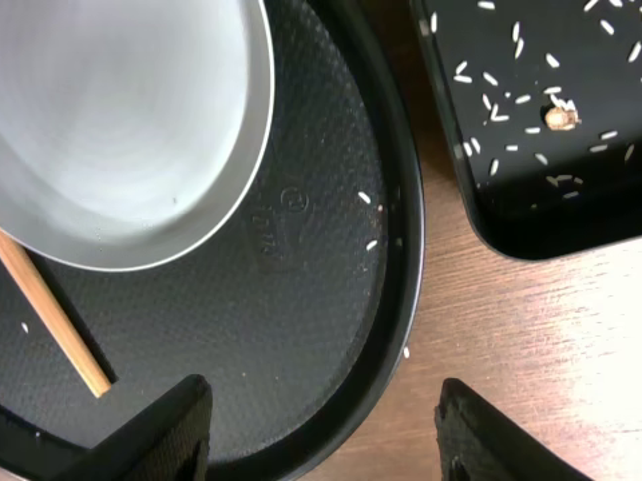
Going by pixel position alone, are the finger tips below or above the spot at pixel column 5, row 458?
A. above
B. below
A
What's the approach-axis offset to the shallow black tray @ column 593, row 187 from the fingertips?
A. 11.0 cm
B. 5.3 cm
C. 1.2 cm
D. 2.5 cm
A
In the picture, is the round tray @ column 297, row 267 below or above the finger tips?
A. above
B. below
A
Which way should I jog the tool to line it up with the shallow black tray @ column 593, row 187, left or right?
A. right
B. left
A
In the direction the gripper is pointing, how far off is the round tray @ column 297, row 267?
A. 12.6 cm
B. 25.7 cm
A
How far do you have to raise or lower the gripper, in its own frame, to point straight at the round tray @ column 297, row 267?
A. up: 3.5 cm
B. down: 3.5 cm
B
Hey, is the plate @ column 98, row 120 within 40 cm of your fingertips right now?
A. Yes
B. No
A
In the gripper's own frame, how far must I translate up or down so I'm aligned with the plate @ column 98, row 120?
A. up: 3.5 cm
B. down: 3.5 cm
A
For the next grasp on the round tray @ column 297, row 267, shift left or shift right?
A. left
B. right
A
